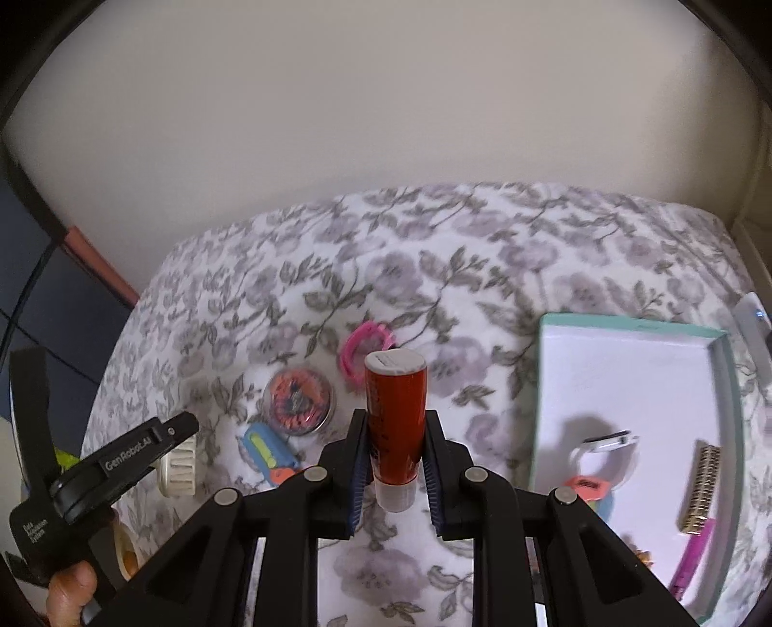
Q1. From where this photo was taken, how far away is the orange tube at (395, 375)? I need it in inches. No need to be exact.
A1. 4 inches

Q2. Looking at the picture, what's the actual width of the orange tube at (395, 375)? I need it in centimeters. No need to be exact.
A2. 2 centimeters

